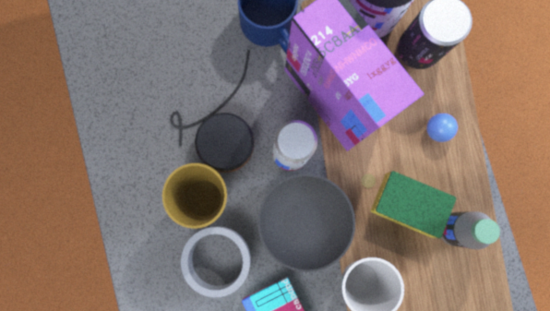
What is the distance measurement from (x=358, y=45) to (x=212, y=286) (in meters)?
0.39

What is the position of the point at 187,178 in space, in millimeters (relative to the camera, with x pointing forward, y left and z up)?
(747, 121, -32)

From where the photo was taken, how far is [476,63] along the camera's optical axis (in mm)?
1466

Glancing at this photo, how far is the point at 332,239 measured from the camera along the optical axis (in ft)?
2.56

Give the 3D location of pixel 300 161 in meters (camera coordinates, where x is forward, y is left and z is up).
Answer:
(0.672, -0.031, -0.007)

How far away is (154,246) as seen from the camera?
785 mm

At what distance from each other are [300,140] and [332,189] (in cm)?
13.1

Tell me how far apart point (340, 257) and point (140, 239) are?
290 mm

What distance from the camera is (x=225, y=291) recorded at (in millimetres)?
734

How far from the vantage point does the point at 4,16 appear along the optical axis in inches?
57.10

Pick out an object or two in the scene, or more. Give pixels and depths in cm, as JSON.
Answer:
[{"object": "can", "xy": [293, 145], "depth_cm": 67.1}, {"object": "cup", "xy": [372, 288], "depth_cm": 77.9}, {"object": "box", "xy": [346, 69], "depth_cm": 59.3}, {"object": "ball", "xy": [442, 127], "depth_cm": 77.0}]

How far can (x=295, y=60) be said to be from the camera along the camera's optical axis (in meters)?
0.71

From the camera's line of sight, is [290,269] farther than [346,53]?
Yes

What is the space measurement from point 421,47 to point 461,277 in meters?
0.33

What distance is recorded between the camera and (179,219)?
69.5 cm

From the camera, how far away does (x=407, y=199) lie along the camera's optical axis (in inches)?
29.84
